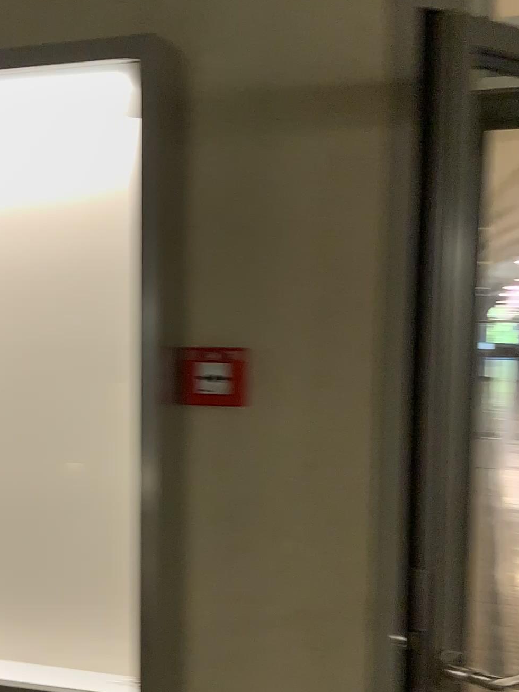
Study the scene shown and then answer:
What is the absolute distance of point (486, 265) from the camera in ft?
6.75

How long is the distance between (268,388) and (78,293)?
1.68ft

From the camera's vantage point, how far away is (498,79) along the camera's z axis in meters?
1.43

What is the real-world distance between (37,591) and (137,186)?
101cm

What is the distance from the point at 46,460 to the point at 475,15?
1.36 meters

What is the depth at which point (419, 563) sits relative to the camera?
156cm

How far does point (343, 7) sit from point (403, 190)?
0.41 metres

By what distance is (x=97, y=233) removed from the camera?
6.51 feet

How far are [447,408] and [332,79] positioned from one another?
2.73 feet

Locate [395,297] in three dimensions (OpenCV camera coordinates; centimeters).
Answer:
(29, -10, 182)

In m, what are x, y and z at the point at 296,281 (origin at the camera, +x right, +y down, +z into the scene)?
(0.08, -0.14, 1.89)

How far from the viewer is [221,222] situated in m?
1.93

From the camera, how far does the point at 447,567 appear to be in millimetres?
1400

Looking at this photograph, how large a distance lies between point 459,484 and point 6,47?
4.90 feet

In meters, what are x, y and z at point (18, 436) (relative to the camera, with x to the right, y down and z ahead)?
(-0.59, 0.22, 2.05)

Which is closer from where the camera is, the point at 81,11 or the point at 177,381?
the point at 177,381

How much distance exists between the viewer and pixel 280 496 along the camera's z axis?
75.0 inches

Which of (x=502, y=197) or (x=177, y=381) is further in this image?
(x=502, y=197)

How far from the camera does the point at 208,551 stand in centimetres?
195

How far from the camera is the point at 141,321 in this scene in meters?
1.94
